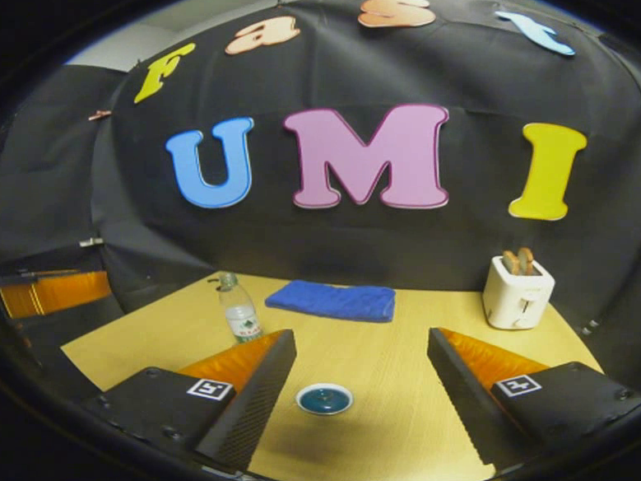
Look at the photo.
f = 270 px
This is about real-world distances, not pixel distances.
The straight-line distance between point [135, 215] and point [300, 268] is 0.722 m.
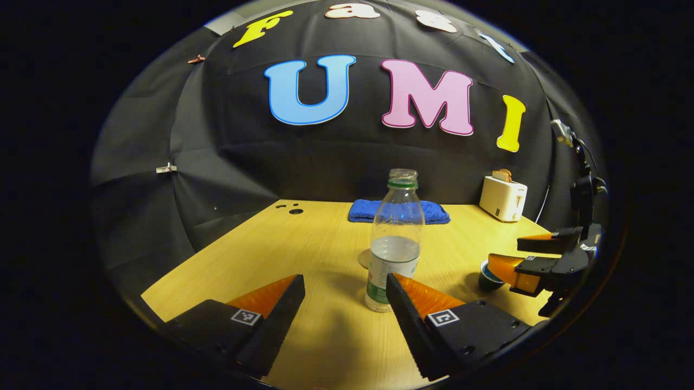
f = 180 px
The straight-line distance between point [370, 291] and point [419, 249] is 0.102 m.
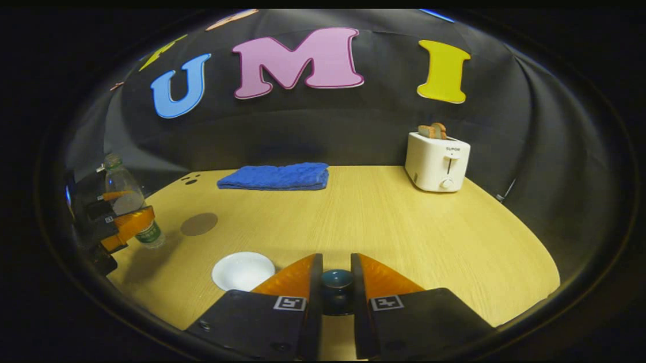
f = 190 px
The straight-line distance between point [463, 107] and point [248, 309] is 0.715 m.
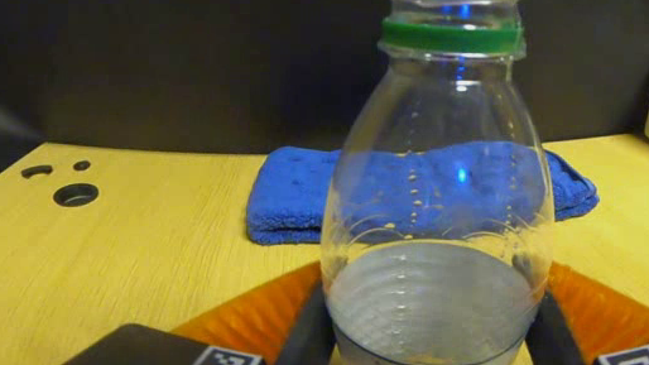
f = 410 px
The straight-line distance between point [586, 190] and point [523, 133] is 0.341 m.
